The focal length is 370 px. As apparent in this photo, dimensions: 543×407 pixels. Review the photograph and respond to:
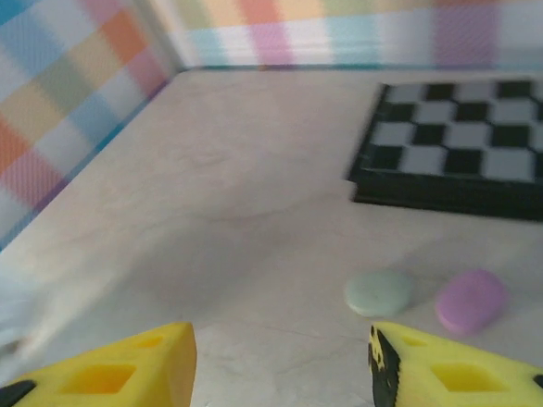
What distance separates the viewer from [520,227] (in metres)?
0.351

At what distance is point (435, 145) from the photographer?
15.71 inches

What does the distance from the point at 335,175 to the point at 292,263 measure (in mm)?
138

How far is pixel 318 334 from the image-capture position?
35.2 cm

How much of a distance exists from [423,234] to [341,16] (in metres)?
0.409

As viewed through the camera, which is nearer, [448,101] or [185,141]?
[448,101]

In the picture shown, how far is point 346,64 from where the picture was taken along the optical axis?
663 millimetres

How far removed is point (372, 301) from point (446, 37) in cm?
43.3

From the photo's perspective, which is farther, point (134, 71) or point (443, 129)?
point (134, 71)

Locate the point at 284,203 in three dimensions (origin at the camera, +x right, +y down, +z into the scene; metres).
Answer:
(0.016, 0.001, 0.478)

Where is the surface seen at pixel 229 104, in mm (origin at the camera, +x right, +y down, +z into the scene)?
(-80, -187, 692)

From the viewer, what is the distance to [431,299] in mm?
336

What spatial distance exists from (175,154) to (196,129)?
0.218 ft

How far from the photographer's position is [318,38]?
25.72 inches

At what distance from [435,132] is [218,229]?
0.293m

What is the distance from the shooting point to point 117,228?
0.565 metres

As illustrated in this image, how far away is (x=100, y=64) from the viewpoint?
0.771 m

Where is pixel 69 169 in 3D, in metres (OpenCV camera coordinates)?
(-0.423, -0.071, 0.764)

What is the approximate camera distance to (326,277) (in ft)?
1.273

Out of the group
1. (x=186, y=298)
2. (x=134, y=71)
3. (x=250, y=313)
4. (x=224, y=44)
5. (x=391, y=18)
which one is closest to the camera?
(x=250, y=313)

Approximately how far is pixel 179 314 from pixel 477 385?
394 mm

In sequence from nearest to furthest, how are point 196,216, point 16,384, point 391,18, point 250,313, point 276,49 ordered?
point 16,384, point 250,313, point 196,216, point 391,18, point 276,49

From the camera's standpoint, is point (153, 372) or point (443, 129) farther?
point (443, 129)
